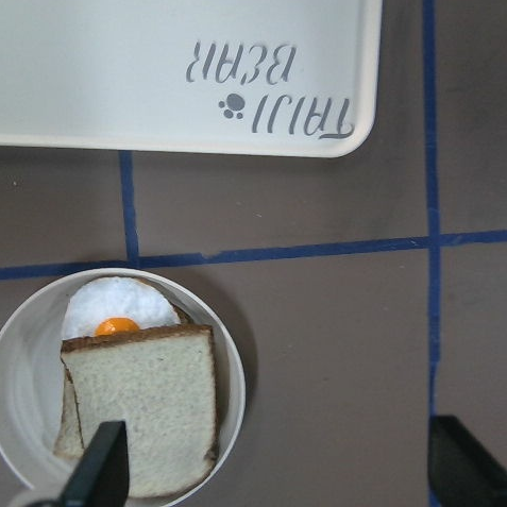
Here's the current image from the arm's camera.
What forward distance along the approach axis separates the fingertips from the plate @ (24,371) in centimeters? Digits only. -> 22.9
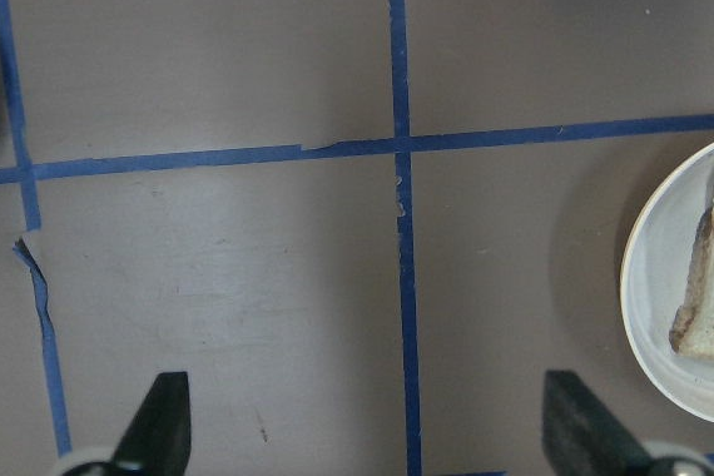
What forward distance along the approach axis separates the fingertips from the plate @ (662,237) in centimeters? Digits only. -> 21.5
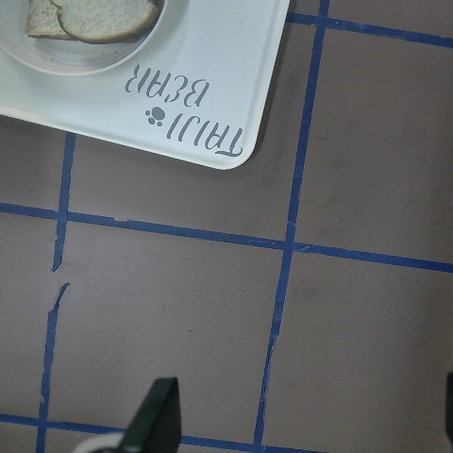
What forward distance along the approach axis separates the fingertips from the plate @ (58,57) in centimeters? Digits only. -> 31.5
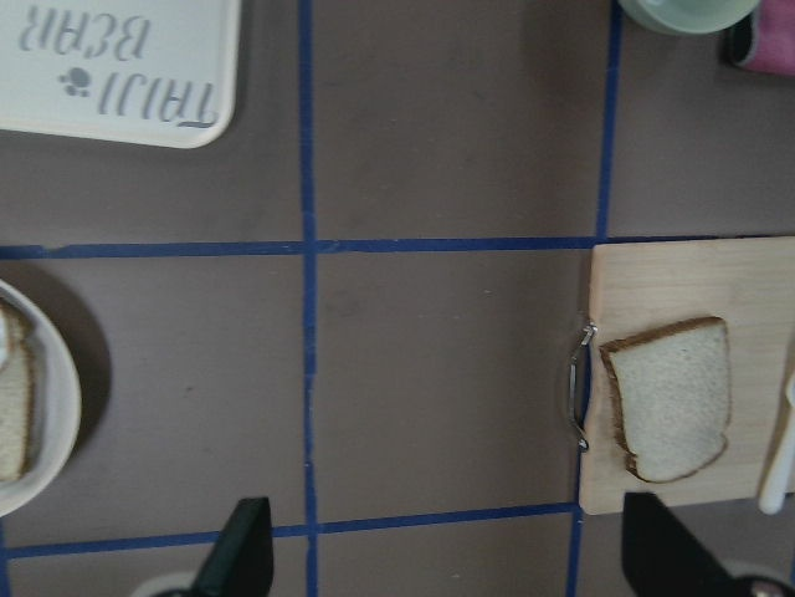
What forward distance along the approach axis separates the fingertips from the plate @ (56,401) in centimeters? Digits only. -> 26.7
